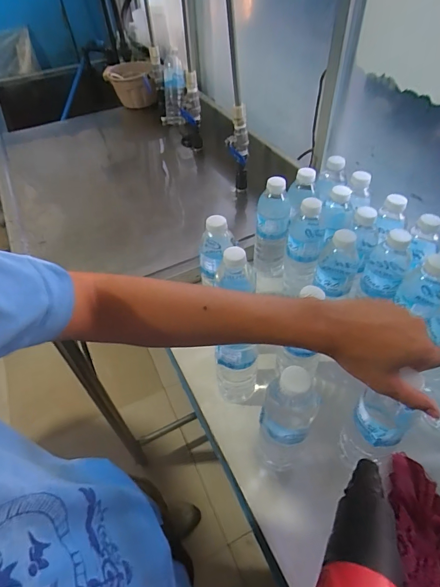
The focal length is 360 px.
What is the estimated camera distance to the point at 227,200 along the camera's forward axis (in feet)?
2.96

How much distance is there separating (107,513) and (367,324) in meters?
0.29

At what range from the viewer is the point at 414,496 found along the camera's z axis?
1.525ft

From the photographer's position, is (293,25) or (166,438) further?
(166,438)

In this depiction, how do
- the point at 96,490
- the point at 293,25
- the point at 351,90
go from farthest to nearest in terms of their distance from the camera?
the point at 293,25
the point at 351,90
the point at 96,490

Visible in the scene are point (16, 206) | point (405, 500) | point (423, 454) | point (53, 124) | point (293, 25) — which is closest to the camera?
point (405, 500)

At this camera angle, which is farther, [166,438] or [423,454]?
[166,438]

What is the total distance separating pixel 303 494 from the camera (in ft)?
1.56

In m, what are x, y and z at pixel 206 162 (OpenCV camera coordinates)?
(-0.039, -0.388, 1.056)

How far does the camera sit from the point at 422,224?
0.53 metres

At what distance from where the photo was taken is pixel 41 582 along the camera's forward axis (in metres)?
0.23

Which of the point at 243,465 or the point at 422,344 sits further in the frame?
the point at 243,465

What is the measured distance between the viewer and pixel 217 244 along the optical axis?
2.077 feet

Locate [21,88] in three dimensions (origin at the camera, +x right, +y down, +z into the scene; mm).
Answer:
(-869, -896, 1561)

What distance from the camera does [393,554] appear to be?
31.1 cm

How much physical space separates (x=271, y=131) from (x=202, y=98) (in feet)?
0.91

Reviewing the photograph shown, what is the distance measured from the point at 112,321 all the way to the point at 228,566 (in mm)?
1200

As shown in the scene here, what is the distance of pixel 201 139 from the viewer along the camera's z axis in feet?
3.48

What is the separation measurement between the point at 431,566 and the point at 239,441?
26.2 centimetres

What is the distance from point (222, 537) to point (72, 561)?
3.829 ft

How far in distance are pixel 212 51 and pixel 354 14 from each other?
0.67 m

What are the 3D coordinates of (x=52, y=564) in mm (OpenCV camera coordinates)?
(-115, 185, 244)

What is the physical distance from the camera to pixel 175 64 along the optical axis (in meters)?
1.12
